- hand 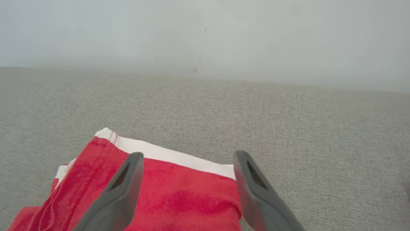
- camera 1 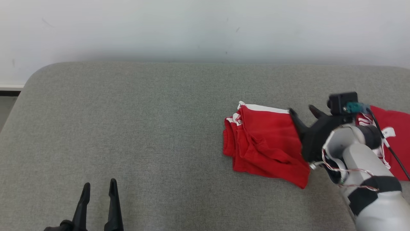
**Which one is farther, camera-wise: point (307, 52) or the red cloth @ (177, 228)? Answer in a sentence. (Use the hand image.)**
Point (307, 52) is the more distant one.

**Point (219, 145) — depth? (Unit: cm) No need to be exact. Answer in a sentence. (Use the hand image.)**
Its depth is about 25 cm.

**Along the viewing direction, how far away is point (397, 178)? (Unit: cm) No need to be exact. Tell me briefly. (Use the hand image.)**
21 cm from the camera.

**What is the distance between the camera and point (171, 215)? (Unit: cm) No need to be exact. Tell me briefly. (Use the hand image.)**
Looks like 16 cm.

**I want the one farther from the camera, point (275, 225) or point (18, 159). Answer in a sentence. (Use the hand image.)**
Point (18, 159) is farther.

